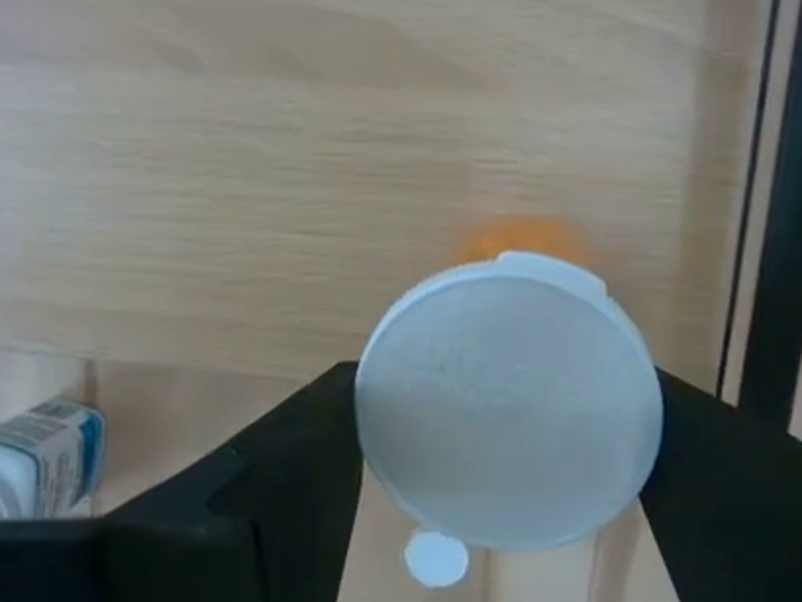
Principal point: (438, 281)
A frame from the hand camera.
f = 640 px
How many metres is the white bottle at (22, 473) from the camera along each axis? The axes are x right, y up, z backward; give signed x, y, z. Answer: (-0.181, -0.084, -0.273)
